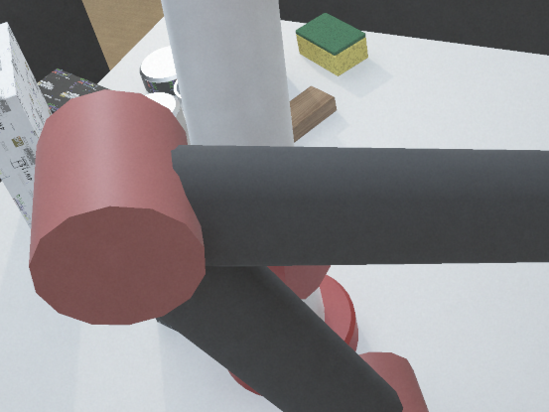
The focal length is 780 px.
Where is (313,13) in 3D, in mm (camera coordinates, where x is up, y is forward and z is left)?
(348, 1420, -70)

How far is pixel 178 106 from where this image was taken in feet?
2.904

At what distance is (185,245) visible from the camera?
31.8 cm

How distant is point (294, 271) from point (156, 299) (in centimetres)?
28.3

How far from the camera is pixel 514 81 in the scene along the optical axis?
993mm

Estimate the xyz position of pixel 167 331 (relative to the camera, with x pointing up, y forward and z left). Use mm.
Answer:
(-131, 816, 112)

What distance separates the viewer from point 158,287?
33.2cm

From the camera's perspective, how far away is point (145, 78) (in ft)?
3.590

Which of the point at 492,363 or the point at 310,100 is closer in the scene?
the point at 492,363

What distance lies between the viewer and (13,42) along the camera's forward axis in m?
0.895

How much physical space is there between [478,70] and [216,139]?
564mm

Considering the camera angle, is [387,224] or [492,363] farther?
[492,363]

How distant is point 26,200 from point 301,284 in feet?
1.307

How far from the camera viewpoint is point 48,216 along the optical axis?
0.307 meters

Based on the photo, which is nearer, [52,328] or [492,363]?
[492,363]

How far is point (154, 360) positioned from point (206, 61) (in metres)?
0.376

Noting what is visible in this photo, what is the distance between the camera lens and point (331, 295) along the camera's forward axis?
766mm
